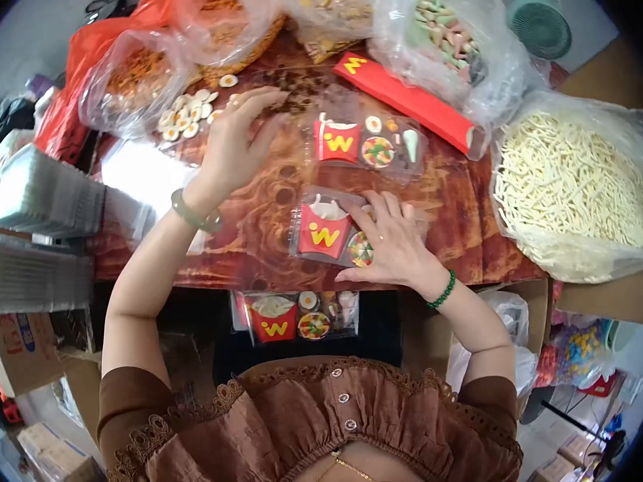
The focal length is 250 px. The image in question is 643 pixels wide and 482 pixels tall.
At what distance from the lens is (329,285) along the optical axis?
1.291 feet

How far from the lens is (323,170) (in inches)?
15.50

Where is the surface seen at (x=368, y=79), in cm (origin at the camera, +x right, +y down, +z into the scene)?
(9.3, -30.4, 38.5)

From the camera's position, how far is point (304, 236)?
0.366 m

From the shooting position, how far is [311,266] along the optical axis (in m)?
0.386

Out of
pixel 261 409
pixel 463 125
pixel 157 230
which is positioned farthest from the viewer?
pixel 463 125

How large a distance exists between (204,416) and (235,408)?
3.0 centimetres

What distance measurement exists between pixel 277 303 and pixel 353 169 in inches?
10.40

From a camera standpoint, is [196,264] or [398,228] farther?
[196,264]

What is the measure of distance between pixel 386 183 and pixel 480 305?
9.37 inches

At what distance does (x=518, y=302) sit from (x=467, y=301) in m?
0.493

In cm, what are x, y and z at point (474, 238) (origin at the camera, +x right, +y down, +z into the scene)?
(28.9, -0.6, 40.0)

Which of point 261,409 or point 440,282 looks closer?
point 261,409

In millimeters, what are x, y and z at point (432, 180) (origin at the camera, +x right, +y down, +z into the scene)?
(202, -110, 404)

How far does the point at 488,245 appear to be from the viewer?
0.396 m

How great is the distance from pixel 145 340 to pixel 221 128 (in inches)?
10.31

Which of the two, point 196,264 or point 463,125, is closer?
point 196,264

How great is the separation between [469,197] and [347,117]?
0.271 m

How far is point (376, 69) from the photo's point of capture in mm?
387

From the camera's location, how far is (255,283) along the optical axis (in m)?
0.383

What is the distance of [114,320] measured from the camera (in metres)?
0.212

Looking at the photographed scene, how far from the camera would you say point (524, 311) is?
0.550m

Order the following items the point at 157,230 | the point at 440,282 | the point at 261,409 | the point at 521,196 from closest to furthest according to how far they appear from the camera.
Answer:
1. the point at 261,409
2. the point at 157,230
3. the point at 440,282
4. the point at 521,196
